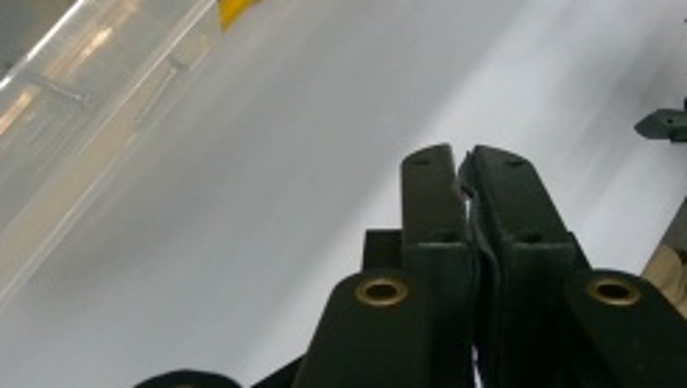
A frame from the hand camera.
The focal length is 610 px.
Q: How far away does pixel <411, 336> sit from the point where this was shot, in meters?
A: approx. 0.069m
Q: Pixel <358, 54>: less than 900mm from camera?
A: yep
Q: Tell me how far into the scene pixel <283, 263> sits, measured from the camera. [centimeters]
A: approx. 39.6cm
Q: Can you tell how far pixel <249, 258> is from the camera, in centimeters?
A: approx. 39.4cm
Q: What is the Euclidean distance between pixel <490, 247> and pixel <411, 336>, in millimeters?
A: approx. 29mm
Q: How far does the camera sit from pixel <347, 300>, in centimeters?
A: approx. 7.7cm
